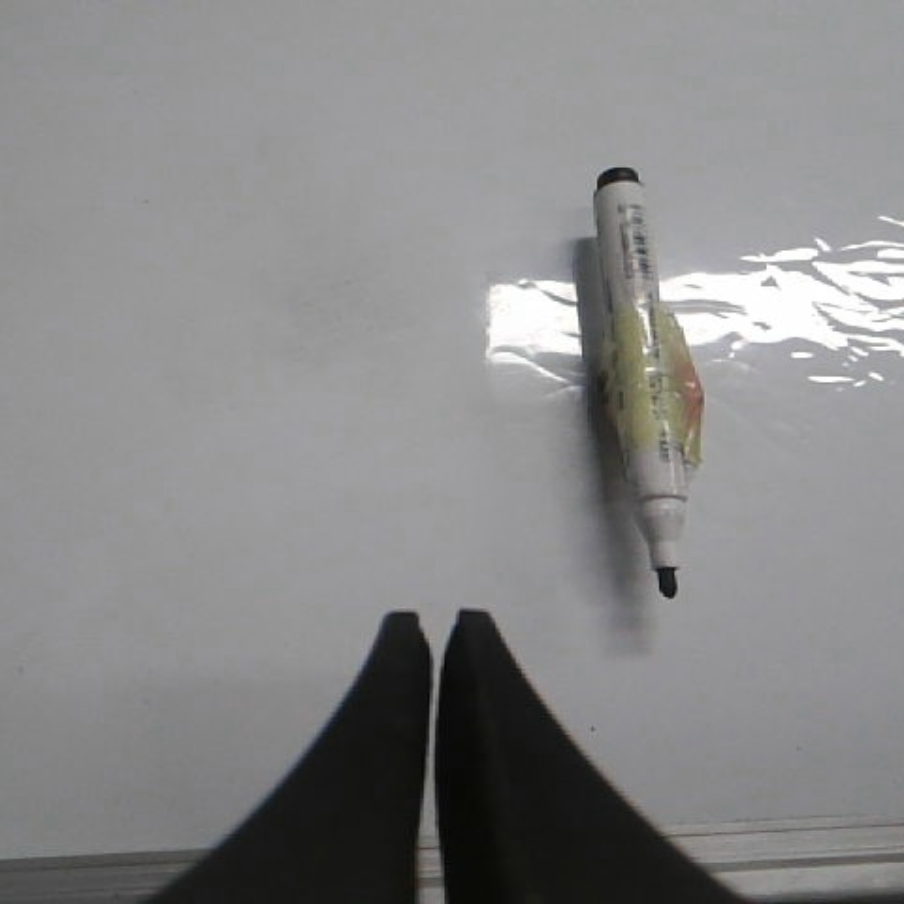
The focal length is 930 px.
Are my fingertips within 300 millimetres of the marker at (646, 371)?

Yes.

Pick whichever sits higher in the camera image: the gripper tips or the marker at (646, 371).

The marker at (646, 371).

